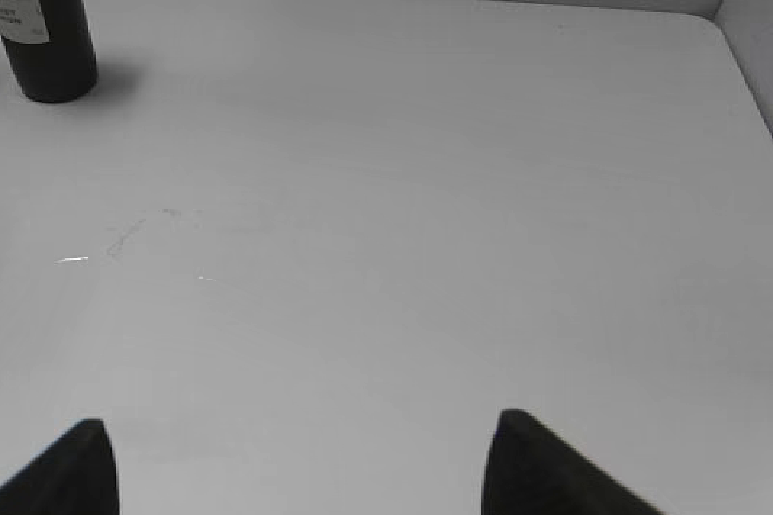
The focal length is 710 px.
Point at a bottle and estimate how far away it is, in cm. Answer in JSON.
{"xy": [45, 35], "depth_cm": 48.2}
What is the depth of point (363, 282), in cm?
41.8
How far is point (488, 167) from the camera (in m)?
0.482
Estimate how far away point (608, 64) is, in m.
0.558
